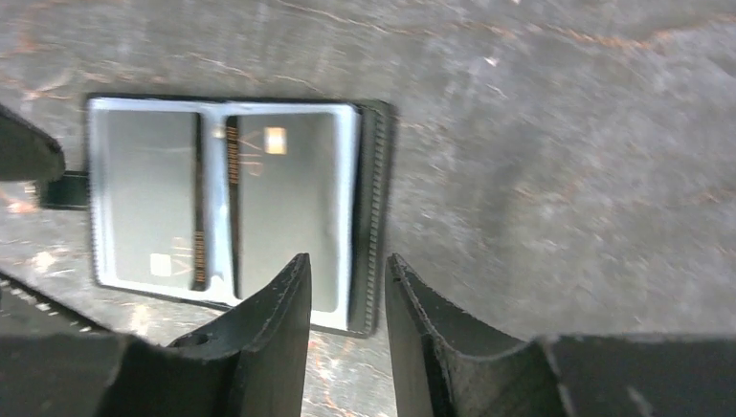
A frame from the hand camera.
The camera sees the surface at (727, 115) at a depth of 0.146 m.
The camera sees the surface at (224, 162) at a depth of 0.184 m.
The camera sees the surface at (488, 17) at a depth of 0.160 m.
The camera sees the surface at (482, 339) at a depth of 0.074 m.
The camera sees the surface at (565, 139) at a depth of 0.159 m.
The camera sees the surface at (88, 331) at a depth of 0.228 m.
